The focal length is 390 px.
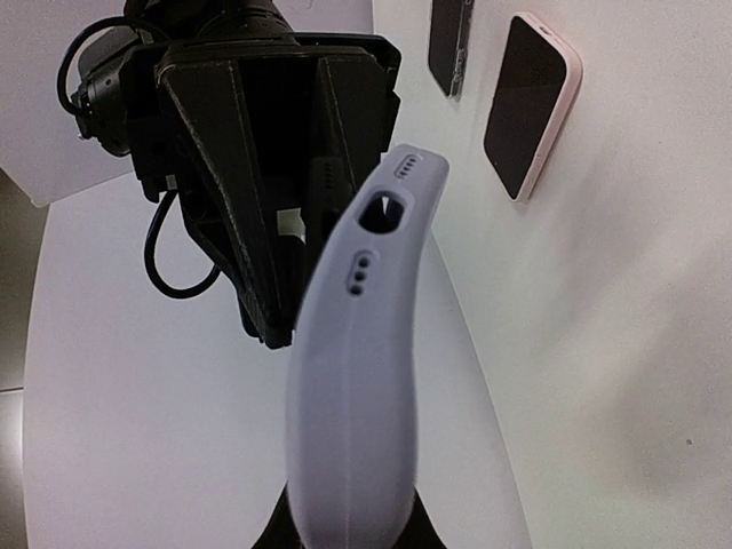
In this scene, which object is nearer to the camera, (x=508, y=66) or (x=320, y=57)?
(x=320, y=57)

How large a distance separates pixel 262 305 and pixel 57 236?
1.017 metres

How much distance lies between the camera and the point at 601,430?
0.813 ft

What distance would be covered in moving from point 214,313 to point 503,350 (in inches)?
18.69

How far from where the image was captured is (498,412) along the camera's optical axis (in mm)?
495

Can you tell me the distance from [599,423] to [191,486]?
1.860 ft

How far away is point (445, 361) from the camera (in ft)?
1.896

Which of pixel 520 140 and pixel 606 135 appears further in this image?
pixel 520 140

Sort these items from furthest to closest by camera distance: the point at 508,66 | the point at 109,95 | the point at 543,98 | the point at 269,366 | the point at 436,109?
the point at 269,366
the point at 436,109
the point at 508,66
the point at 543,98
the point at 109,95

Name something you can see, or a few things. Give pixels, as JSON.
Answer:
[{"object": "clear case", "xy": [452, 46]}]

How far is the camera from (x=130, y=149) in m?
0.118

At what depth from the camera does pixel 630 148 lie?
0.170 metres

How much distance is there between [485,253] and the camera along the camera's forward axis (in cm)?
43.9

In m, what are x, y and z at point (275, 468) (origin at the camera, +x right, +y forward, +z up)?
(-0.119, 0.523, -0.300)

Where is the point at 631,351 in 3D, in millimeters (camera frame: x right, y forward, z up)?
(178, 203, -54)

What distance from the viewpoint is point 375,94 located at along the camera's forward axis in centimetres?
10.7

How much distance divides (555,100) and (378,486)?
252 millimetres

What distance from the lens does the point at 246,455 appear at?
1.751 feet
